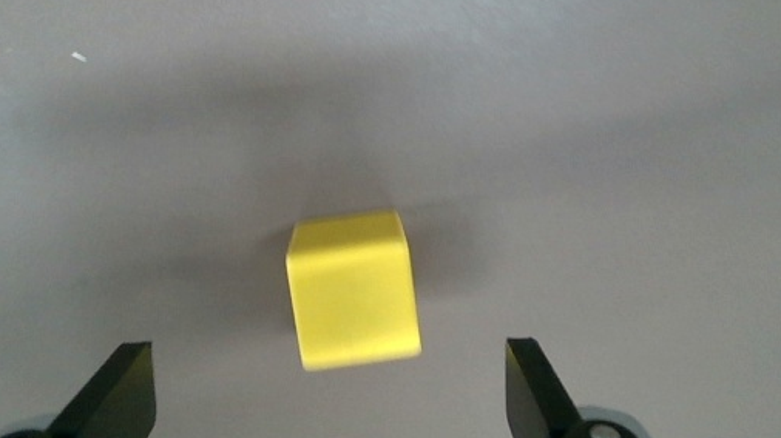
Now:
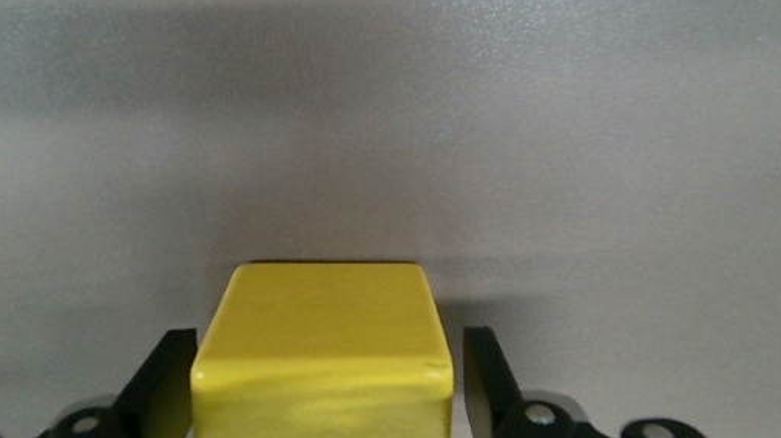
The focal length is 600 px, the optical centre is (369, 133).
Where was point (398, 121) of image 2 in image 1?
[373, 129]
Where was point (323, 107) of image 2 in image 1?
[332, 127]
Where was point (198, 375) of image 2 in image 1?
[289, 265]
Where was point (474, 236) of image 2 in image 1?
[424, 186]
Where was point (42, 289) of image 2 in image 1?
[194, 247]
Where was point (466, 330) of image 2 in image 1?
on the gripper
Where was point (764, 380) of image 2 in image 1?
[605, 247]
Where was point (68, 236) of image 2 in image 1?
[205, 216]
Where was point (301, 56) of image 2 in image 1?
[317, 102]
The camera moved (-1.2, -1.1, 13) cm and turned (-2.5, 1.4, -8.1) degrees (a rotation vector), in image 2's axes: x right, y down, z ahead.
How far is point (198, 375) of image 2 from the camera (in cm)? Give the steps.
In image 1: (289, 265)
Lens distortion: small
With the camera's turn undone = (289, 265) rotated by (2.5, -1.4, 8.1) degrees = (259, 225)
Parallax in y = 225 - 375 = -150 px
Pixels from centre = 225 - 133 = 92 px
Depth = (focal length * move down - pixels from centre * move ahead) / parallax = (600 * (-1.1) - 92 * 13) / (-150) = (-660 - 1196) / (-150) = -1856 / (-150) = 12.4 cm
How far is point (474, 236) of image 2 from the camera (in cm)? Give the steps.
In image 1: (424, 186)
Lens distortion: small
With the camera's turn undone = (424, 186) rotated by (2.5, -1.4, 8.1) degrees = (403, 166)
Parallax in x = 403 - 474 = -71 px
Pixels from centre = 403 - 369 = 34 px
Depth = (focal length * move right - pixels from centre * move ahead) / parallax = (600 * (-1.2) - 34 * 13) / (-71) = (-720 - 442) / (-71) = -1162 / (-71) = 16.4 cm
